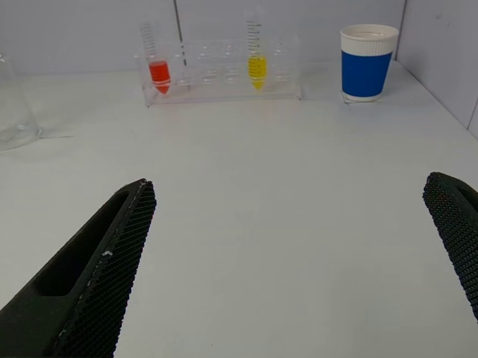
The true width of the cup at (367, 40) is 63 mm.
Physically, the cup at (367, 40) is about 109 mm in length.
